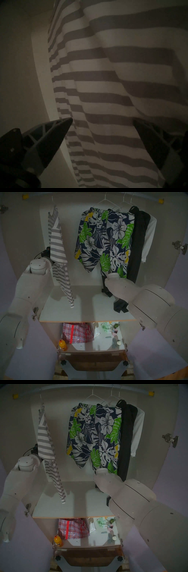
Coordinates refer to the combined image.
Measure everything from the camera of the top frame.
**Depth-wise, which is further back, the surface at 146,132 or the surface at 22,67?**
The surface at 22,67

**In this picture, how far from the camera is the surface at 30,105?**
29.9 centimeters

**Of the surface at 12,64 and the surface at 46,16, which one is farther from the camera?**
The surface at 46,16

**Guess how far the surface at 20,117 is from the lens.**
24.1 centimeters

